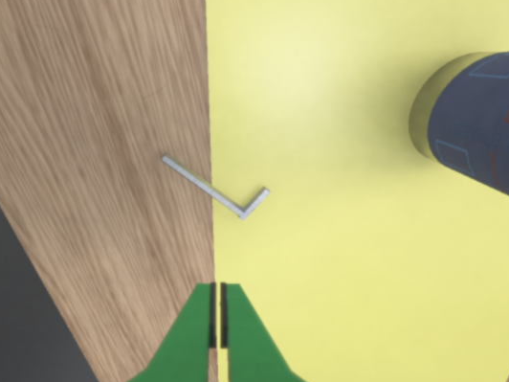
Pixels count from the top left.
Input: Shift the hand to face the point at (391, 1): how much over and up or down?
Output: Right: 74 millimeters and up: 84 millimeters.
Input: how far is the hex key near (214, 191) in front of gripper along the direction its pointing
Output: Approximately 85 millimeters.
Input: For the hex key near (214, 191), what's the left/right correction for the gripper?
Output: Left: 2 millimeters.
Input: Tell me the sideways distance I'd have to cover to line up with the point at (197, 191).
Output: Left: 11 millimeters.
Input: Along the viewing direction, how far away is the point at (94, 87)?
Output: Approximately 152 millimeters.
